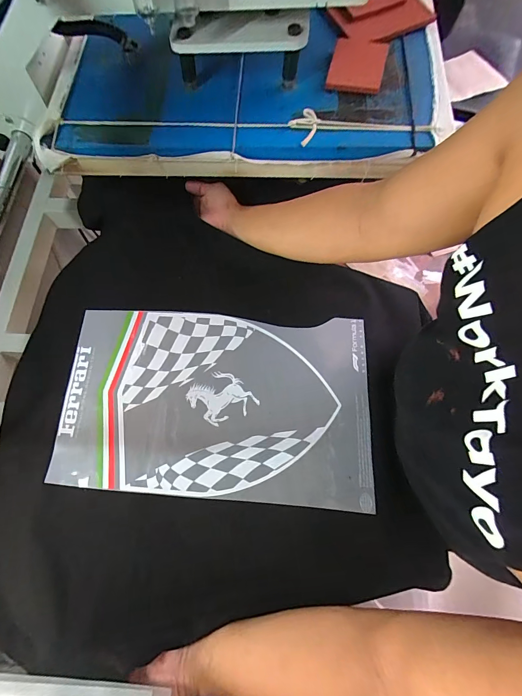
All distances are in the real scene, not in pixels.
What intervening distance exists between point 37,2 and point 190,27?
204mm

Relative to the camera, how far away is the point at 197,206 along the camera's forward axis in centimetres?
55.6

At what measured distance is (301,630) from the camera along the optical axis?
0.328 meters

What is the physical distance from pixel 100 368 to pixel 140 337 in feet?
0.249

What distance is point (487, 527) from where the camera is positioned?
237 millimetres

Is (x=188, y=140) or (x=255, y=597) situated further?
(x=188, y=140)

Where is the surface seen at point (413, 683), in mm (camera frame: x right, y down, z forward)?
(105, 240, 251)

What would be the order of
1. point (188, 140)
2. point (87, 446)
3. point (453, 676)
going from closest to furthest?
point (453, 676), point (87, 446), point (188, 140)

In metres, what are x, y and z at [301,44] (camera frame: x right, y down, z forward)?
(0.048, -0.408, 0.471)

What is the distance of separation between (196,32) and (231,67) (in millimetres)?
63

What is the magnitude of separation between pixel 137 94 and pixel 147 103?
2.1 centimetres

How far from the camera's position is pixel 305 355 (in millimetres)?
507

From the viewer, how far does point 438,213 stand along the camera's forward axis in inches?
12.92

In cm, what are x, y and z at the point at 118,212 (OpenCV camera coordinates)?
(-24.8, -23.0, 54.9)

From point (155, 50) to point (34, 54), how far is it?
18.4 centimetres

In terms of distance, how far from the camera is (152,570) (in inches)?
15.37

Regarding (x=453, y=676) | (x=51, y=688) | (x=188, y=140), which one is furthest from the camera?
(x=188, y=140)

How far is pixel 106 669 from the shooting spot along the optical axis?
0.331m

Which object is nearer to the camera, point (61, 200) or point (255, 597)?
point (255, 597)

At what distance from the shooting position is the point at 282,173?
518mm

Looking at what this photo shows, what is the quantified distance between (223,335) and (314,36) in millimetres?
438

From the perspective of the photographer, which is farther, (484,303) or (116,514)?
(116,514)

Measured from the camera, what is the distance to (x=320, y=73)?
22.14 inches
